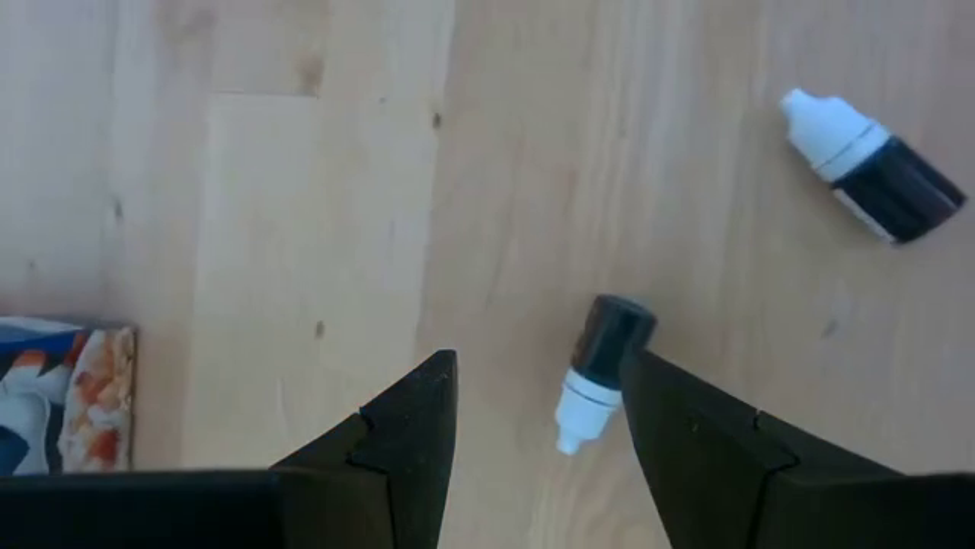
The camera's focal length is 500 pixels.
Query: Looking at the image, how far left or right of the fingertips is the printed box at x=61, y=392, in cm? Answer in a sentence.
Result: Measured sideways from the fingers, the position of the printed box at x=61, y=392 is 15.9 centimeters left.
Query: Is the tiny dark-capped white bottle at x=599, y=371 less than 6 centimeters away from the gripper tips or not? (Y/N)
Result: Y
Query: How far past the fingertips, in the pointing direction, is the printed box at x=61, y=392, in cm? Answer in a sentence.
Result: The forward distance from the fingertips along the tool axis to the printed box at x=61, y=392 is 4.8 centimeters.
Query: Gripper vs the printed box at x=61, y=392 in the camera picture: move up or move down to point straight at it? Answer in a sentence.
Result: Judging by the wrist camera, the tool tip reaches alignment with the printed box at x=61, y=392 by moving down.
